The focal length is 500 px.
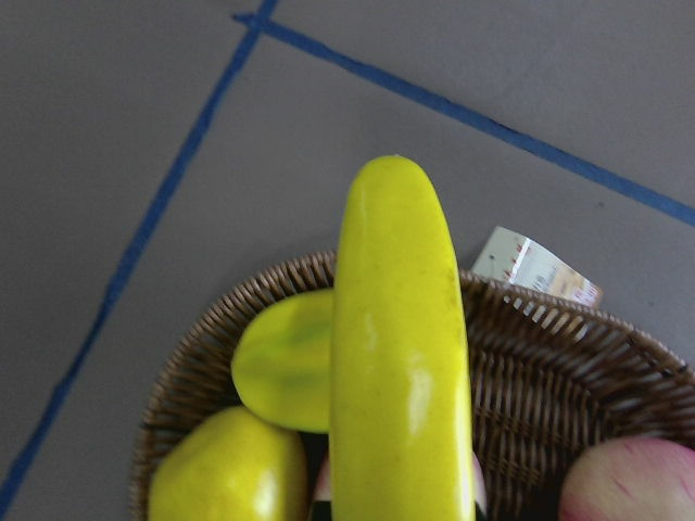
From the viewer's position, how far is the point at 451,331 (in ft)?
0.38

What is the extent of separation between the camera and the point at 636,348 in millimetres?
256

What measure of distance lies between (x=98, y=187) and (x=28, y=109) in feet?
0.24

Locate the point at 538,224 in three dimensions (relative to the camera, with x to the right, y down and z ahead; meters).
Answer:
(0.115, -0.021, 0.306)

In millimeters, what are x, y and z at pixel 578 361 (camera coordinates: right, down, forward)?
(126, 57, 276)

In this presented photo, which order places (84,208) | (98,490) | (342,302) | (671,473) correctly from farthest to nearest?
(84,208) > (98,490) > (671,473) > (342,302)

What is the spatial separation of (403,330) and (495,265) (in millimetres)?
200

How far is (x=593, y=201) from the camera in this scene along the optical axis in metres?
0.31

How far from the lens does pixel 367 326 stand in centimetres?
11.7

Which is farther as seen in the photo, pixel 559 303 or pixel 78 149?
pixel 78 149

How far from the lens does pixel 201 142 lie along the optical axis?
317 mm

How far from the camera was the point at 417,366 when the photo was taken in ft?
0.36

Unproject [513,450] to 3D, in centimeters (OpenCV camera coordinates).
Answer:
(9.1, 10.7, 27.8)

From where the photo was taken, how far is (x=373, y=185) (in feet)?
0.47

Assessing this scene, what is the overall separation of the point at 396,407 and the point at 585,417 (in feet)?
0.73

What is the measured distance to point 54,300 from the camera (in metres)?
0.30

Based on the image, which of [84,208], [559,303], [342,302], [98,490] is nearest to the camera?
[342,302]

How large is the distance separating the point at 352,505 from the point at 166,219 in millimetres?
245

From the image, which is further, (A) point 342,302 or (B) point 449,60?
(B) point 449,60

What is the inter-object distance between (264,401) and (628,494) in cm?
16.2

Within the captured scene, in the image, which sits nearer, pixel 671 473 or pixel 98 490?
pixel 671 473

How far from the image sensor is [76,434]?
293 mm

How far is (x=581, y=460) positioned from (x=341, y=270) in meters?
0.18
